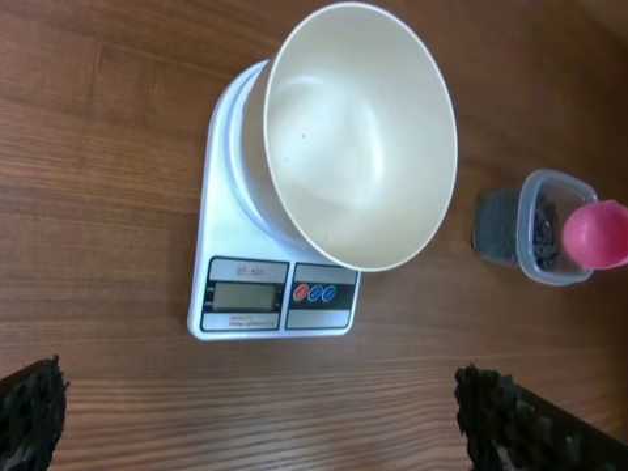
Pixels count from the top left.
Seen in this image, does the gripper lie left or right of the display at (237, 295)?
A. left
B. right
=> B.
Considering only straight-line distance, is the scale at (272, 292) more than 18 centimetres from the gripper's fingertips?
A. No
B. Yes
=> B.
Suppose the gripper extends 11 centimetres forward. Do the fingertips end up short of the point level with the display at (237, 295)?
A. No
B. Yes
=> B.
